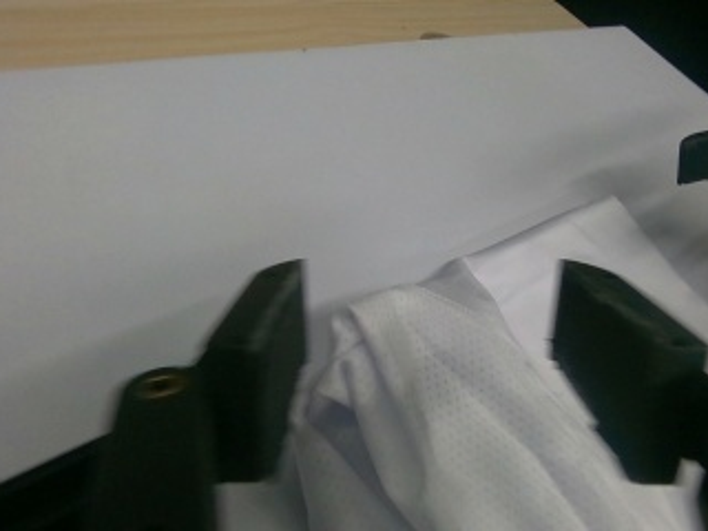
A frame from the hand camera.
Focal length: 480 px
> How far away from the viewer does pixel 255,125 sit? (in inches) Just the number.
8.7
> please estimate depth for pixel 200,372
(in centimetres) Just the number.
7.1
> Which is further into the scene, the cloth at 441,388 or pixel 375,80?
pixel 375,80
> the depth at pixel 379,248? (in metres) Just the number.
0.196
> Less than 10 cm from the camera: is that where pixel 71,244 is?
no
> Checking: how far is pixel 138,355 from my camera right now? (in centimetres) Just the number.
14.5
